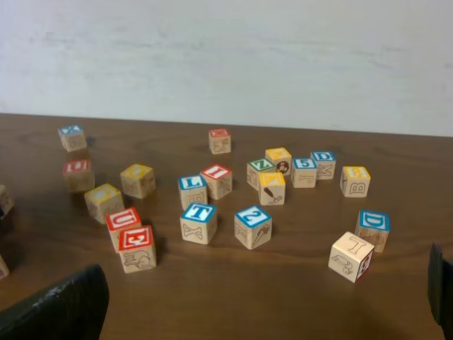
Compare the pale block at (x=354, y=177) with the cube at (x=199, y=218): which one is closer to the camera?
The cube

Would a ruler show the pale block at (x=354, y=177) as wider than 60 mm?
No

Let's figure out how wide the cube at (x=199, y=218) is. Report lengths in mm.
40 mm

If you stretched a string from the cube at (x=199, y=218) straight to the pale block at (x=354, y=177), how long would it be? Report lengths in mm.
206 mm

